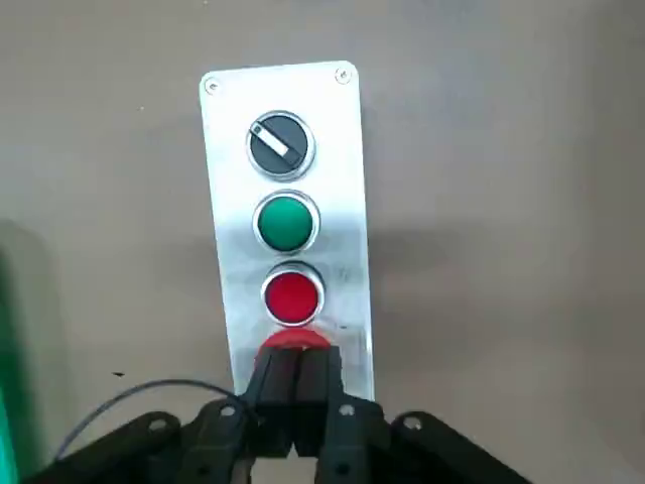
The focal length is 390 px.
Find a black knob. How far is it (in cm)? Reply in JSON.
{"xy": [280, 140], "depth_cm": 16.2}
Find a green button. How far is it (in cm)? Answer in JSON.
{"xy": [285, 221], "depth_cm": 17.0}
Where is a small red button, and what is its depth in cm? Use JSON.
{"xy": [292, 292], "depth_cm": 17.3}
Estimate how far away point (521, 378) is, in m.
0.260
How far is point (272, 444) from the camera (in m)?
0.118
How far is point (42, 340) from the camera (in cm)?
26.8
